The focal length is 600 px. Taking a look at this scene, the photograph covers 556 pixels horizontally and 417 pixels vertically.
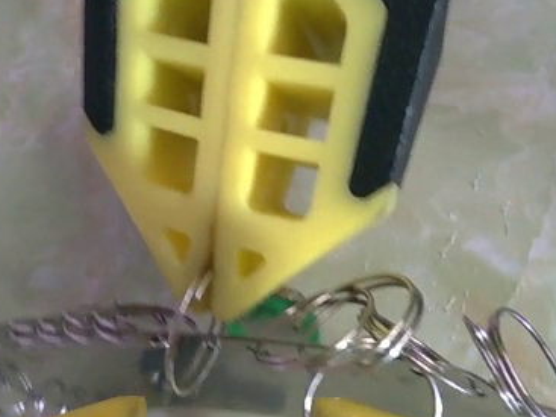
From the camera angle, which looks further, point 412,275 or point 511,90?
point 511,90

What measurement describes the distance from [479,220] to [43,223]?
0.210m

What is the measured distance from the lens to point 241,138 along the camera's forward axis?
0.293ft

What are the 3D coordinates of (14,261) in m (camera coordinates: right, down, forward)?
(-0.133, 0.027, 0.288)

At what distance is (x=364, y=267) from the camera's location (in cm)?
26.0

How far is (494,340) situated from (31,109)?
11.05 inches

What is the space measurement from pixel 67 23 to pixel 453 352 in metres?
0.317

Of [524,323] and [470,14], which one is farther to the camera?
[470,14]

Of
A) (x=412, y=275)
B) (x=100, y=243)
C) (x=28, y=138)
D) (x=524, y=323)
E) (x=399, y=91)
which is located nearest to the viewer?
(x=399, y=91)

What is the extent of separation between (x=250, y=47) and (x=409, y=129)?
2.5cm

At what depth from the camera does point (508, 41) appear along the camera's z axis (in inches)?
12.65

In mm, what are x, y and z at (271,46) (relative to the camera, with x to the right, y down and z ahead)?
(-1, -23, 85)

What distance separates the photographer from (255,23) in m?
0.084

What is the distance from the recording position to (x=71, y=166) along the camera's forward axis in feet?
1.041

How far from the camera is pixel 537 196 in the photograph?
0.269 metres

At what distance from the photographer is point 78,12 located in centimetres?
39.5

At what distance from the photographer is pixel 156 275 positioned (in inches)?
10.73

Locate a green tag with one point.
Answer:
(268,308)
